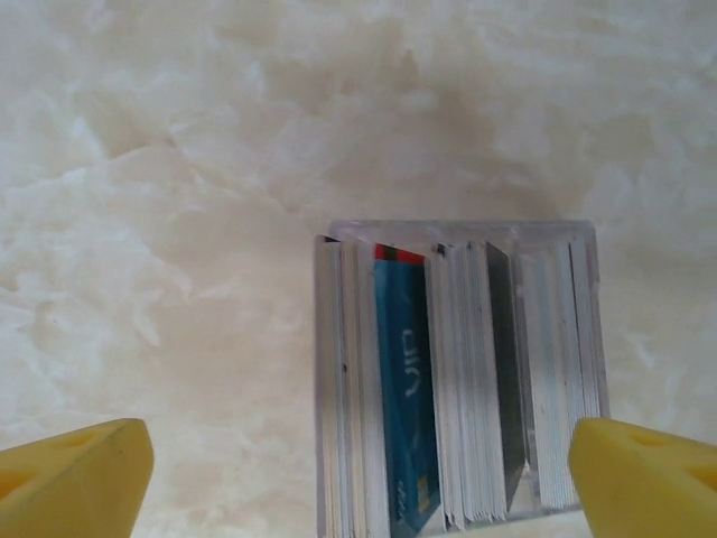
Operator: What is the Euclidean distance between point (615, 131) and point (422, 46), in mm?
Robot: 105 millimetres
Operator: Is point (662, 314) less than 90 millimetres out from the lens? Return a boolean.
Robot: False
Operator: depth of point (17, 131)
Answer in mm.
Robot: 207 millimetres
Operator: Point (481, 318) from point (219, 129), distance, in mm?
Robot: 153 millimetres
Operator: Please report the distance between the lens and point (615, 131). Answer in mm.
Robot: 218 millimetres
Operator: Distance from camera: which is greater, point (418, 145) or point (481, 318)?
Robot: Point (418, 145)
